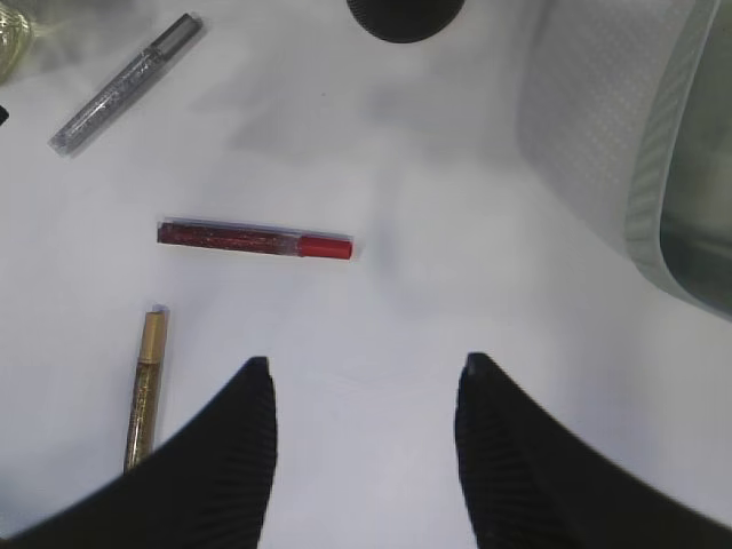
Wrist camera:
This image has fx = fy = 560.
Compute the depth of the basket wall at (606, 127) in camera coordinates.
33.6 centimeters

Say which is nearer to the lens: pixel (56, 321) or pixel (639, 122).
pixel (639, 122)

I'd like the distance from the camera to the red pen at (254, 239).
35.9 centimeters

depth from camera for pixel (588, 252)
33.6 centimeters

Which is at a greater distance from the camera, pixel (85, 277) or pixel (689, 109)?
pixel (85, 277)

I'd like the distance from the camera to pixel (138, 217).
38.2 centimeters

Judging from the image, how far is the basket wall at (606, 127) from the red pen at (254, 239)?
22.6 centimeters

